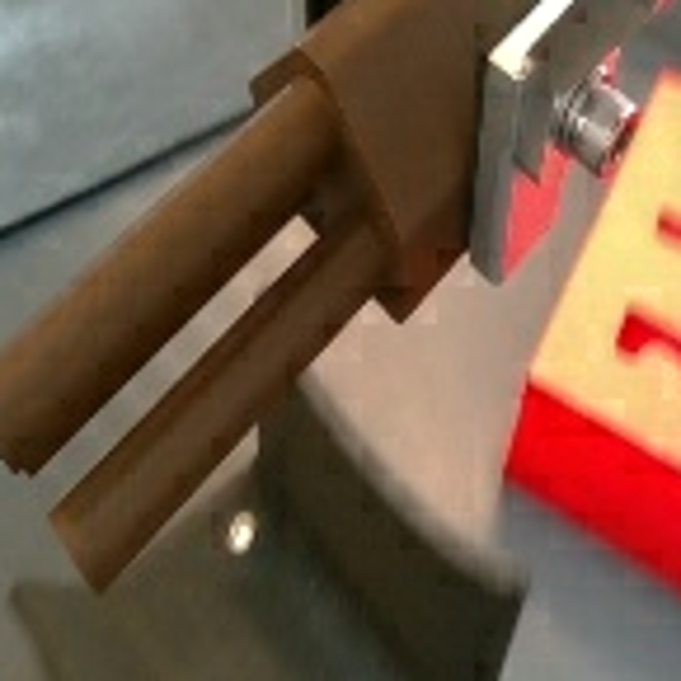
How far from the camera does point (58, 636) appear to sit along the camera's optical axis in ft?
0.77

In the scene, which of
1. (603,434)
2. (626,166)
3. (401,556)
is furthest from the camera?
(626,166)

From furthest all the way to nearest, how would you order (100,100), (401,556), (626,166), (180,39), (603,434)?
(180,39)
(100,100)
(626,166)
(603,434)
(401,556)

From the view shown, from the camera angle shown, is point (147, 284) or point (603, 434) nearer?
point (147, 284)

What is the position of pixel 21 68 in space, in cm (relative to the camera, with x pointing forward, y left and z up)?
(38.6, 16.6, 10.7)

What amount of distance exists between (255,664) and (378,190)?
0.598 feet

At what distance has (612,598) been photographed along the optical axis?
0.955 ft

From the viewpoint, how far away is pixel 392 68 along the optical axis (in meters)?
0.12

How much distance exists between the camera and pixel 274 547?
28.7 cm

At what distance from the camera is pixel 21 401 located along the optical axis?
0.335ft

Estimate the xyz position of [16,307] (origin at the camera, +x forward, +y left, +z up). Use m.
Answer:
(0.357, 0.153, 0.012)

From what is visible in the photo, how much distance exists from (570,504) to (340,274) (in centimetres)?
21.6

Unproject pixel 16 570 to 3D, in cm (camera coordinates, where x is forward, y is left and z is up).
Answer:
(28.4, 12.1, -6.4)

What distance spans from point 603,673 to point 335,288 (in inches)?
8.16

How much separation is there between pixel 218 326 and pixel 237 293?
1.9 centimetres

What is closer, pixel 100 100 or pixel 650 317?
pixel 650 317

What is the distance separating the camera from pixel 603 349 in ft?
0.97

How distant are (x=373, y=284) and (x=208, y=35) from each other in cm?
35.3

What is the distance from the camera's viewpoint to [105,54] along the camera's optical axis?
40.9 cm

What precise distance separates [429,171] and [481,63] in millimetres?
17

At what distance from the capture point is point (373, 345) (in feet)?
1.18

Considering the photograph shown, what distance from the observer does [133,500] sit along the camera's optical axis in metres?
0.11

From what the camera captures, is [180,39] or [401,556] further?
[180,39]
